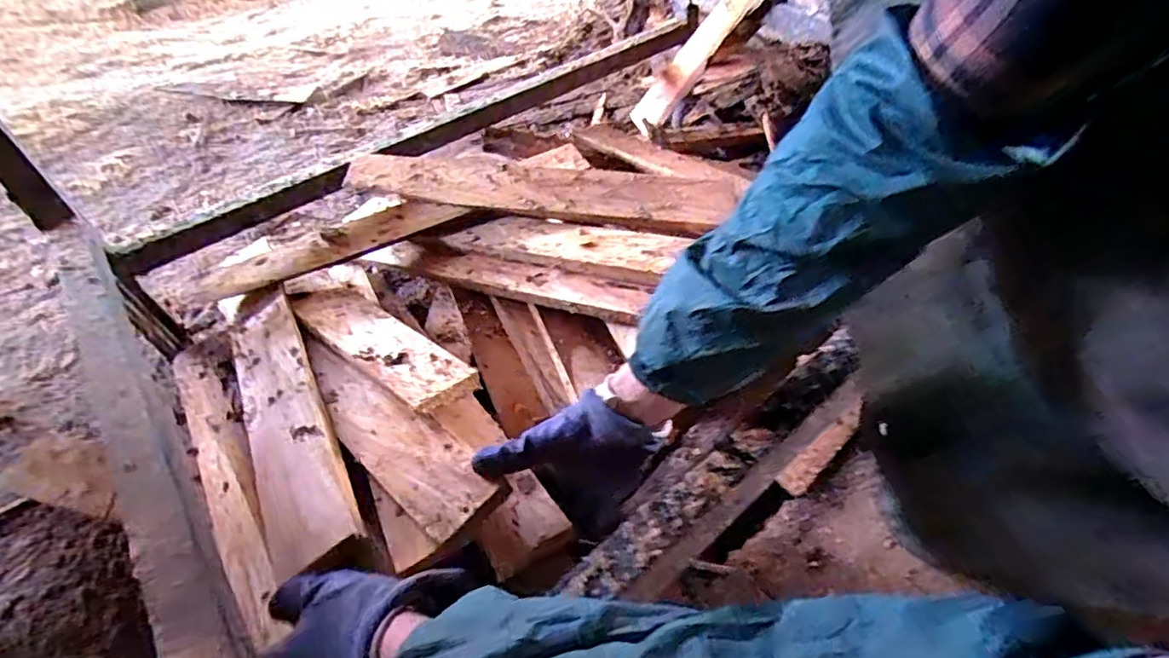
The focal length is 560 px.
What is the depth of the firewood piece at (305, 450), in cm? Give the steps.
Endpoints: (244, 298), (324, 557)
Physical span ~ 26.8 cm
Span in pixels = sqrt((324 - 244)**2 + (557 - 298)**2) = 271 px
Distance = focal length * physical span / span in pixels = 560 * 26.8 / 271 = 55.4 cm
